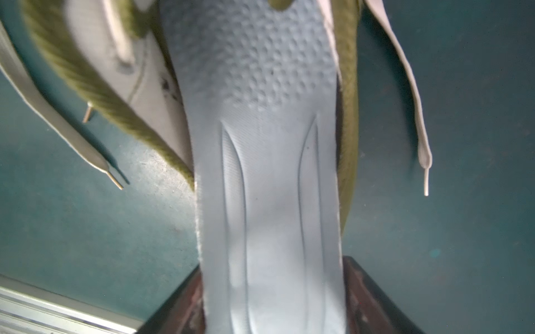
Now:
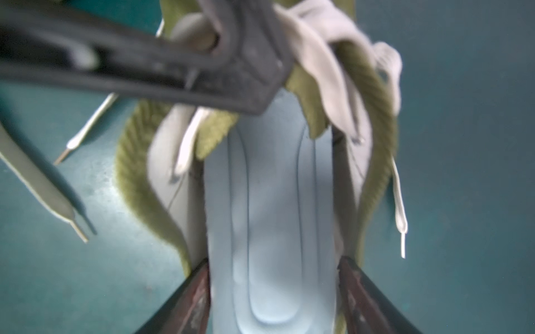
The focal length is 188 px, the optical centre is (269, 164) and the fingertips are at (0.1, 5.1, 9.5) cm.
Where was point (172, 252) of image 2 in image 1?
[191, 198]
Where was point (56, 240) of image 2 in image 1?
[100, 189]
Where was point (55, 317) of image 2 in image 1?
[114, 251]
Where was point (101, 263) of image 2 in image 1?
[137, 208]
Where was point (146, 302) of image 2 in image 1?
[178, 241]
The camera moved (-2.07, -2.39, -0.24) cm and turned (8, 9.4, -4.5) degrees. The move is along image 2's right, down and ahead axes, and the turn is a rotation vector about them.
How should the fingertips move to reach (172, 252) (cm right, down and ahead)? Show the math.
Same point in image 1: (191, 198)
Lens distortion: small, but non-square pixels can throw off triangulation
Estimated depth ≈ 15.6 cm
Right of the camera ≈ -8.1 cm
Down from the camera ≈ 6.9 cm
From the fingertips = (right, down, depth) − fingertips = (-8.1, 6.9, 15.6) − (0.1, 5.1, 9.5) = (-8.2, 1.8, 6.1) cm
Between the fingers? no
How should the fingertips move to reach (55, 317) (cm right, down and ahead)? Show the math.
Same point in image 1: (114, 251)
Lens distortion: small
Without the rotation = (114, 251) rotated by (-8, -9.4, 4.5) degrees = (26, 288)
Shift in x = 26 − 55 = -29 px
Pixels from centre = 26 − 269 = -243 px
Depth = (focal length × move right − pixels from centre × move ahead) / shift = (188 × (-2.07) − (-243) × (-0.24)) / (-29) = (-389.16 − 58.32) / (-29) = -447.48 / (-29) = 15.4 cm
Right of the camera ≈ -17.6 cm
Down from the camera ≈ 11.8 cm
From the fingertips = (right, down, depth) − fingertips = (-17.6, 11.8, 15.4) − (0.1, 5.1, 9.5) = (-17.7, 6.7, 5.9) cm
Between the fingers? no
